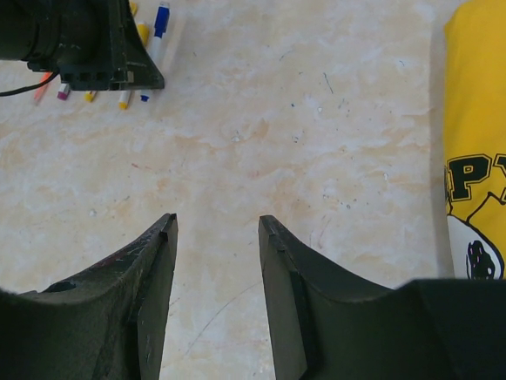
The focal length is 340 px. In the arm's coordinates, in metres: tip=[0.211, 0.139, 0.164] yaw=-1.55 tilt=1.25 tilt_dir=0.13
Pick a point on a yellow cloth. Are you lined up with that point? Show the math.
Yellow cloth: pixel (475, 31)
Going straight down, the gripper lands at: (278, 259)
Gap right in the picture ≈ 0.163 m
Gap up in the picture ≈ 0.153 m
Picture right, in the arm's axes = (cos(yaw), sin(yaw)) = (cos(-1.55), sin(-1.55)) = (0.021, -1.000)
Picture up, in the arm's axes = (-sin(yaw), cos(yaw)) = (1.000, 0.021)
Move = gap right × picture right + gap up × picture up = 0.163 × (0.021, -1.000) + 0.153 × (1.000, 0.021) = (0.156, -0.160) m
New position = tip + move = (0.211, 0.139) + (0.156, -0.160) = (0.367, -0.021) m
Length of the move = √(0.156² + (-0.160)²) = 0.223 m
Lined up (within 0.02 m)? 0.223 ≥ 0.02, so no
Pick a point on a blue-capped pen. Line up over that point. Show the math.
Blue-capped pen: pixel (162, 17)
Going straight down, the gripper lands at: (278, 259)
Gap right in the picture ≈ -0.108 m
Gap up in the picture ≈ 0.256 m
Picture right, in the arm's axes = (cos(yaw), sin(yaw)) = (cos(-1.55), sin(-1.55)) = (0.021, -1.000)
Picture up, in the arm's axes = (-sin(yaw), cos(yaw)) = (1.000, 0.021)
Move = gap right × picture right + gap up × picture up = -0.108 × (0.021, -1.000) + 0.256 × (1.000, 0.021) = (0.254, 0.113) m
New position = tip + move = (0.211, 0.139) + (0.254, 0.113) = (0.465, 0.252) m
Length of the move = √(0.254² + 0.113²) = 0.278 m
Lined up already (within 0.02 m)? 0.278 ≥ 0.02, so no
